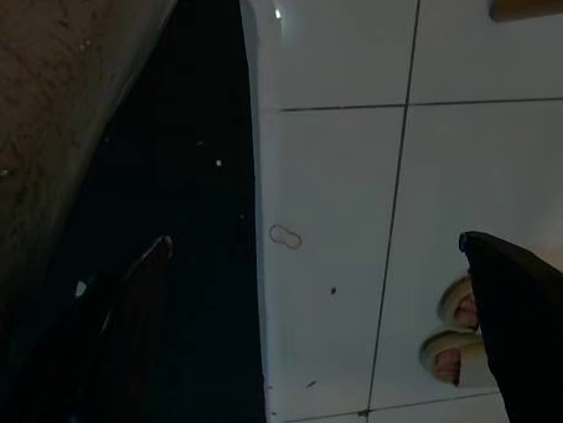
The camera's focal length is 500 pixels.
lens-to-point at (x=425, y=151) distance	0.688 metres
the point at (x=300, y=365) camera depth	0.853 metres
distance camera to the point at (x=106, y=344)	0.077 metres
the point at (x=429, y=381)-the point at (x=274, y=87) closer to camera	The point at (x=274, y=87)
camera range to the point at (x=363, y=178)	0.692 metres
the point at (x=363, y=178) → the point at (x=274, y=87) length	0.185 metres
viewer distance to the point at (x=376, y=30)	0.590 metres
